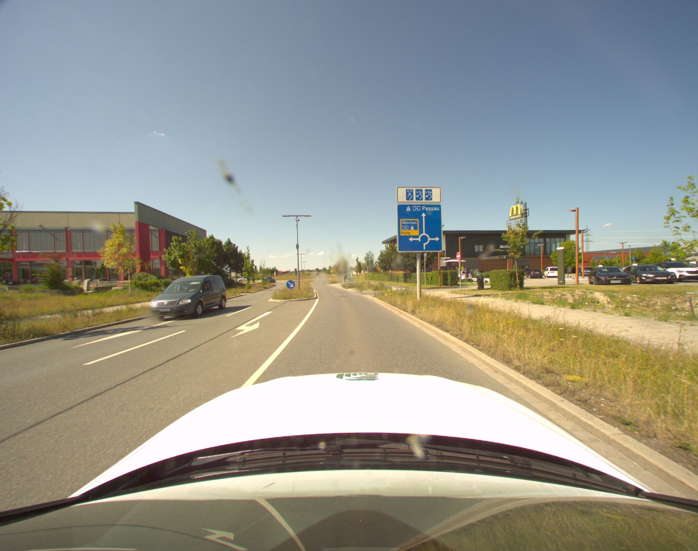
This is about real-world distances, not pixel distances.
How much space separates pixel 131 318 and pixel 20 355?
5.23 m

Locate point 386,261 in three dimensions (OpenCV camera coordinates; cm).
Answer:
(561, -214, 4430)

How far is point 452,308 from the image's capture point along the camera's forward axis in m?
8.91

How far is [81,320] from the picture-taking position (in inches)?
362

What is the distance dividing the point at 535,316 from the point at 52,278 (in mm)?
36763

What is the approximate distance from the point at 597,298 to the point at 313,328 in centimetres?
1503

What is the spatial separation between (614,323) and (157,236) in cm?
5111

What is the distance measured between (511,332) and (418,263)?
94.2 ft

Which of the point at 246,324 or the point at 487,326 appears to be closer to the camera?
the point at 487,326

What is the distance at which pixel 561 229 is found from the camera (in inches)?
2168

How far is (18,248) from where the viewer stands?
8.24m

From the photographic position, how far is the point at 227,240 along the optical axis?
53.4 metres

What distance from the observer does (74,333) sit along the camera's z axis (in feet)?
27.7

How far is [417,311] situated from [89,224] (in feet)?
172

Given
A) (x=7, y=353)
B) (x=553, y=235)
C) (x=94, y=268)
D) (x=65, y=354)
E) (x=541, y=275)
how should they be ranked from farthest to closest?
(x=553, y=235) > (x=541, y=275) > (x=94, y=268) > (x=7, y=353) > (x=65, y=354)

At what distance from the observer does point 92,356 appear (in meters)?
5.64

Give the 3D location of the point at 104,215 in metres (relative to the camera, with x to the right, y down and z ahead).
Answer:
(-37.92, -8.71, 39.69)

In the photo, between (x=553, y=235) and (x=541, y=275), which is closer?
(x=541, y=275)

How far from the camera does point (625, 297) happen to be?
43.8ft

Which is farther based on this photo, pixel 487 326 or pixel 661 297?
pixel 661 297

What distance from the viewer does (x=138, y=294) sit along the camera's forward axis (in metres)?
25.3

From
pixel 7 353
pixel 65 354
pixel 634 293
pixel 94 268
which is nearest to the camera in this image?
pixel 65 354

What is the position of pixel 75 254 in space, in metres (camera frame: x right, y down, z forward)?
(-41.61, -2.92, 39.06)
